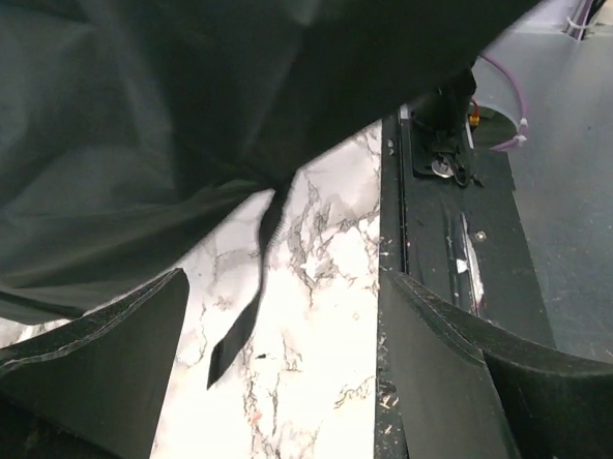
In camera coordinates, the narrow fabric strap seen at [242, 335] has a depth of thirty-six centimetres.
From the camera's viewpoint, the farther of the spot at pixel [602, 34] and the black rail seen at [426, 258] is the spot at pixel [602, 34].
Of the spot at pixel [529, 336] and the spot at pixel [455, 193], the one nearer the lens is the spot at pixel [529, 336].
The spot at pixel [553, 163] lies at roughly forty-eight centimetres from the camera.
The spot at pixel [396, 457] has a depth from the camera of thirty centimetres.
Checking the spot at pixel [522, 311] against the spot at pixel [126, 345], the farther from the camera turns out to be the spot at pixel [522, 311].
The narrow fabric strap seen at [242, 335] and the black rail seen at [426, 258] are nineteen centimetres apart.
